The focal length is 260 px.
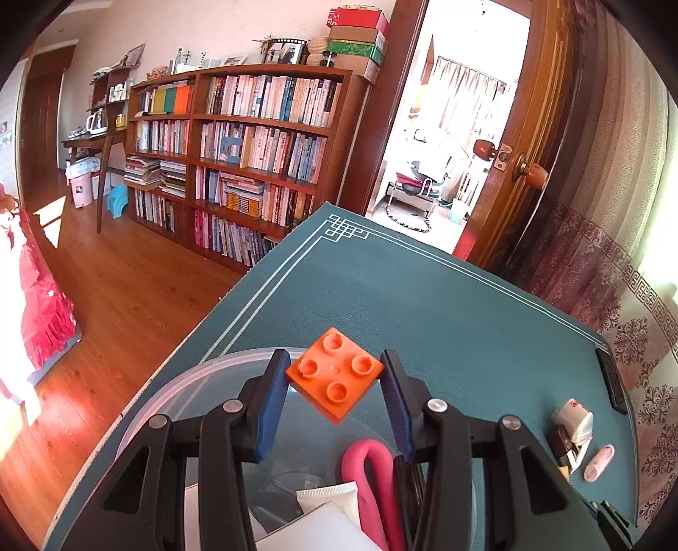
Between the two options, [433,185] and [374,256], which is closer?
[374,256]

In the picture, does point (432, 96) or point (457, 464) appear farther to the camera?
point (432, 96)

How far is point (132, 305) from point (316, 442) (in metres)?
1.29

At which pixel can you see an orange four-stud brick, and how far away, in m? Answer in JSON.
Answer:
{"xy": [334, 376], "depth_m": 0.101}

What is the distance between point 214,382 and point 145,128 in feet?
6.29

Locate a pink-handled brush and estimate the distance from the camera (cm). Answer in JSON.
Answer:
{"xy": [373, 470], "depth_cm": 14.0}

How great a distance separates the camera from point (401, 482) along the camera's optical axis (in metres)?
0.13

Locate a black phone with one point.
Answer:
(611,381)

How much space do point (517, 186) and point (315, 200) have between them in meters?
0.76

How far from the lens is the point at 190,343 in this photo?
20.0 centimetres

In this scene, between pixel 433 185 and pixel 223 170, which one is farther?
pixel 433 185

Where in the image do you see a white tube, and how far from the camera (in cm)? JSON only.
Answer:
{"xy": [327, 497], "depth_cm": 11.6}

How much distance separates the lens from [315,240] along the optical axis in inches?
14.31

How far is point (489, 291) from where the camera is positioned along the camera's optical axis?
378 millimetres

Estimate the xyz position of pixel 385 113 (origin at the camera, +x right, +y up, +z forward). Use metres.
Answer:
(0.218, 0.747, 0.909)

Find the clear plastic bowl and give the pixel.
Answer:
[178,381]

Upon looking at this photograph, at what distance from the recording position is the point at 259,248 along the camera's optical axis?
4.262ft

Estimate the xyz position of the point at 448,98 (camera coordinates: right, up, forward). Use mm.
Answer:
(1838, 3073, 3047)

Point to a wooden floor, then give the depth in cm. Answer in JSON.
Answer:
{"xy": [118, 296], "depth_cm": 100.7}

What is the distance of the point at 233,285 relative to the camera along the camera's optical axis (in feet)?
4.25

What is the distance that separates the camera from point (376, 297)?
0.30m

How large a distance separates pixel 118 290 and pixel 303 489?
4.778 feet

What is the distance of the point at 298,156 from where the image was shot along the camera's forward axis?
3.268 ft
